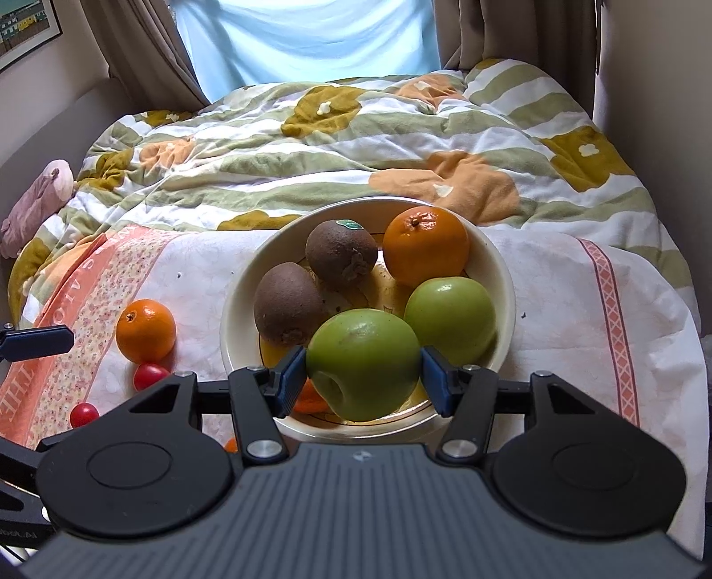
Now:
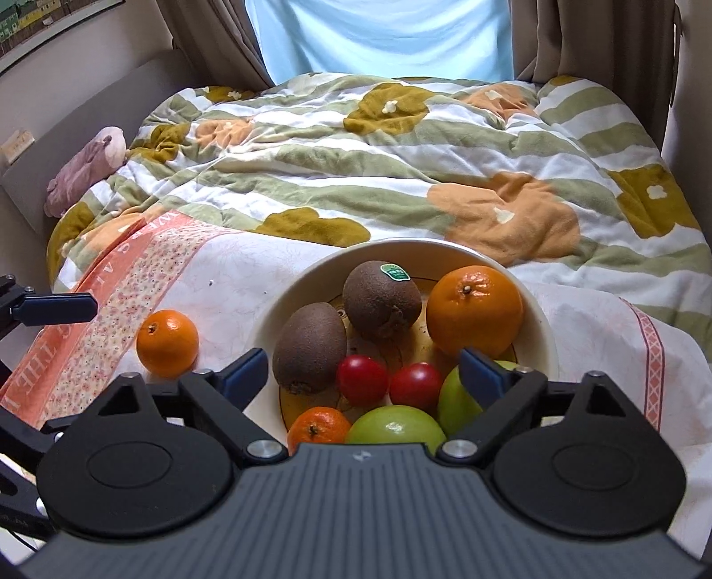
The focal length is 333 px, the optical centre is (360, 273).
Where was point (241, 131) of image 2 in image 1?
[184, 150]
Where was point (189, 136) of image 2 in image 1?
[134, 161]
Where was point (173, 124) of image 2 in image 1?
[116, 152]
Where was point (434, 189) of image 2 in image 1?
[374, 176]
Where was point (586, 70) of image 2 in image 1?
[510, 51]
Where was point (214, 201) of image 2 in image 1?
[165, 220]
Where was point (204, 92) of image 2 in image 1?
[143, 117]
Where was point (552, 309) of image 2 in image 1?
[497, 242]
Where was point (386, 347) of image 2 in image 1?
[351, 294]
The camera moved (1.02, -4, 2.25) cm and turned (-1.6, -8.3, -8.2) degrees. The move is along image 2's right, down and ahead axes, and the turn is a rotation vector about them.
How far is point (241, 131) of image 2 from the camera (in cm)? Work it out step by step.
Same point in image 1: (184, 150)
Lens distortion: too large to triangulate
Estimated depth ≈ 93.8 cm
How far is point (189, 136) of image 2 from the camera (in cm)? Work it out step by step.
Same point in image 1: (134, 161)
Lens distortion: too large to triangulate
Estimated depth ≈ 95.8 cm
